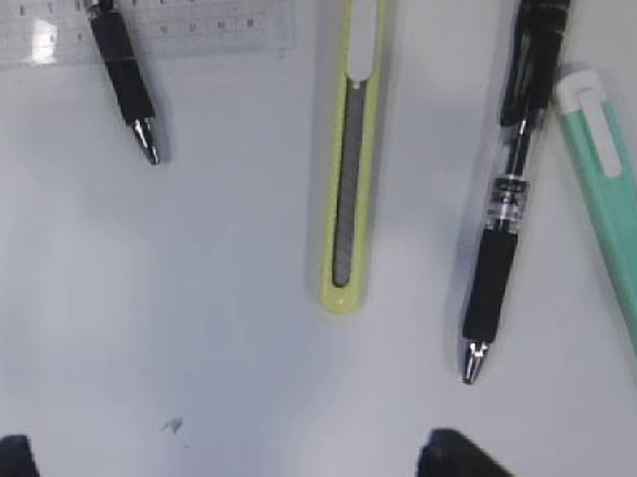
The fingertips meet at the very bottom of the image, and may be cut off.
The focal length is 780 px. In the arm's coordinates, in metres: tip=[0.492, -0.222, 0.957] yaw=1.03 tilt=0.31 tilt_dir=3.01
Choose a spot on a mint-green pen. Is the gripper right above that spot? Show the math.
Mint-green pen: pixel (629, 258)
Spot straight below the gripper: (268, 296)
Error right in the image ≈ 0.121 m
Error up in the image ≈ 0.017 m
Image right, in the arm's axes = (cos(yaw), sin(yaw)) = (cos(1.03), sin(1.03)) = (0.515, 0.857)
Image up, in the arm's axes = (-sin(yaw), cos(yaw)) = (-0.857, 0.515)
Move = error right × image right + error up × image up = 0.121 × (0.515, 0.857) + 0.017 × (-0.857, 0.515) = (0.048, 0.112) m
Goal = tip + move = (0.492, -0.222) + (0.048, 0.112) = (0.540, -0.110) m
Length of the move = √(0.048² + 0.112²) = 0.122 m
Lined up (within 0.02 m)? 0.122 ≥ 0.02, so no
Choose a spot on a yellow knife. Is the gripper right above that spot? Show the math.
Yellow knife: pixel (355, 145)
Spot straight below the gripper: (268, 296)
Error right in the image ≈ 0.029 m
Error up in the image ≈ 0.054 m
Image right, in the arm's axes = (cos(yaw), sin(yaw)) = (cos(1.03), sin(1.03)) = (0.515, 0.857)
Image up, in the arm's axes = (-sin(yaw), cos(yaw)) = (-0.857, 0.515)
Move = error right × image right + error up × image up = 0.029 × (0.515, 0.857) + 0.054 × (-0.857, 0.515) = (-0.031, 0.053) m
Goal = tip + move = (0.492, -0.222) + (-0.031, 0.053) = (0.461, -0.169) m
Length of the move = √((-0.031)² + 0.053²) = 0.061 m
Lined up (within 0.02 m)? 0.061 ≥ 0.02, so no
